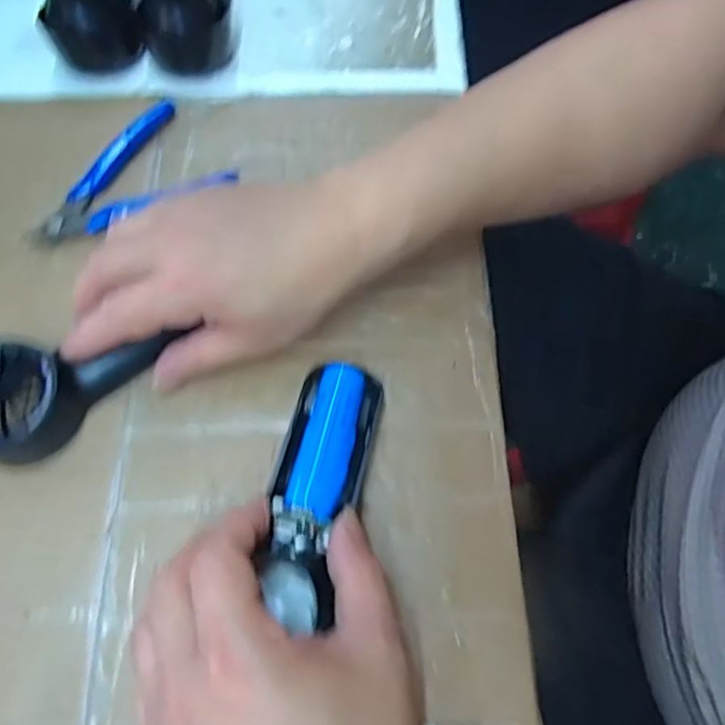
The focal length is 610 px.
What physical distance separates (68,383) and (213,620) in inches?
6.12

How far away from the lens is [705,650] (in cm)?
29.5

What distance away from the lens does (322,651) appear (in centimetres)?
21.5

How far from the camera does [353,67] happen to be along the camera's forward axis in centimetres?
40.7

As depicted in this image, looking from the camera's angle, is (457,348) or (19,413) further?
(457,348)

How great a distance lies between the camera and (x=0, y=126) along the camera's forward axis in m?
0.375

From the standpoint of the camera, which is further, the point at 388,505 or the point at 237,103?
the point at 237,103

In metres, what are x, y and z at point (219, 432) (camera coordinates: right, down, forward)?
(-0.075, 0.036, 0.316)

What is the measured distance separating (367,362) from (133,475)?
0.438 feet

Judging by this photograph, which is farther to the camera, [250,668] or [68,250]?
[68,250]

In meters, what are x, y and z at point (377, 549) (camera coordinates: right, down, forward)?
(0.006, 0.088, 0.295)

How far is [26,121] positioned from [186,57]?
0.113 meters

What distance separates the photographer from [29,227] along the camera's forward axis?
13.52 inches

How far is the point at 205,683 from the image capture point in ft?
0.650

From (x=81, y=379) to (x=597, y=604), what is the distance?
0.331m

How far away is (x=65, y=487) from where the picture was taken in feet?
0.988

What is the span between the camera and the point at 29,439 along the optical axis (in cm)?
27.9

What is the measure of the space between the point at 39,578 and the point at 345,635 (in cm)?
16.0

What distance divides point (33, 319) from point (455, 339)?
22.9 centimetres

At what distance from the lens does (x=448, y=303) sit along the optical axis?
0.347 m

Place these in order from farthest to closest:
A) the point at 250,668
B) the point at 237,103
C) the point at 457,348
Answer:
the point at 237,103 > the point at 457,348 > the point at 250,668

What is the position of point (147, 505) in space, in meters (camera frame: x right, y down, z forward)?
(-0.107, 0.070, 0.300)

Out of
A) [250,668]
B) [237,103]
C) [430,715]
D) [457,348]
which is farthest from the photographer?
[237,103]
